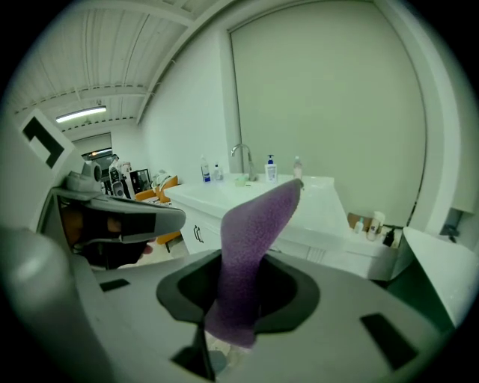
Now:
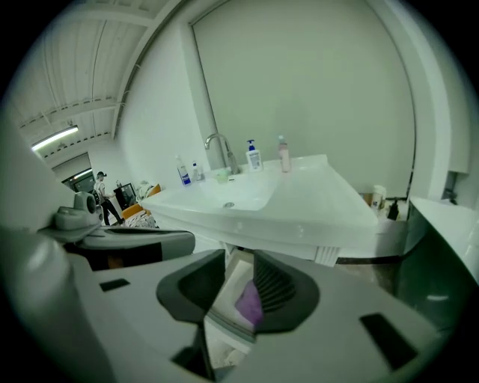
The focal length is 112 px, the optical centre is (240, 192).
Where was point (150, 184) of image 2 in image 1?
[168, 174]
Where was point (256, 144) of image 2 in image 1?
[274, 159]
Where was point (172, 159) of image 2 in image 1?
[195, 156]
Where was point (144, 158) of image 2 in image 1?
[167, 149]
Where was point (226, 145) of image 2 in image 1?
[249, 155]
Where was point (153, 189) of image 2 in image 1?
[171, 179]
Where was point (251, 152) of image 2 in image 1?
[269, 166]
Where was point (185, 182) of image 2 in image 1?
[205, 179]
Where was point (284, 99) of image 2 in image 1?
[305, 121]
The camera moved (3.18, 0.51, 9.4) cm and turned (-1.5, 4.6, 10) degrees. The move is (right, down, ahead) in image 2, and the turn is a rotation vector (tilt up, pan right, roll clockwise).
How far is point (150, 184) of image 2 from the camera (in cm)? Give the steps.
Same point in image 1: (168, 174)
Lens distortion: too large to triangulate
Estimated depth ≈ 162.9 cm
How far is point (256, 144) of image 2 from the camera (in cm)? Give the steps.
Same point in image 1: (274, 159)
Lens distortion: small
Corrected for the turn = (274, 159) rotated by (1.5, -4.6, -10) degrees = (258, 152)
Disparity in y = 152 - 144 = 8 px, too small to triangulate
Estimated depth ≈ 79.0 cm
